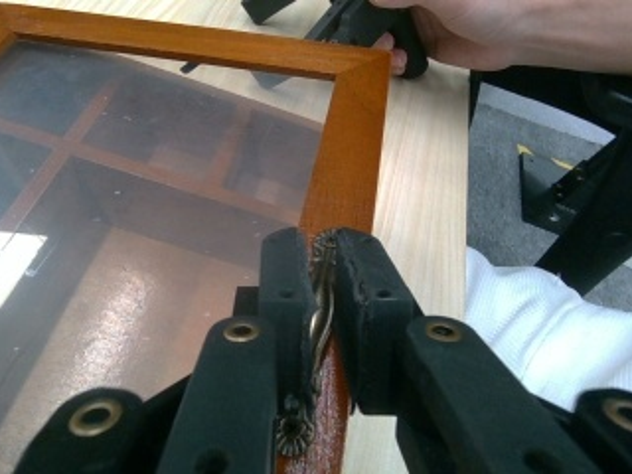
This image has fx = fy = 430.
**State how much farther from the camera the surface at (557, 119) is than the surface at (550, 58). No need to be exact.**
By about 134 cm.

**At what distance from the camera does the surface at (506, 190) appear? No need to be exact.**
It's about 138 cm away.

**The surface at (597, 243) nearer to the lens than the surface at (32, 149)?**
no

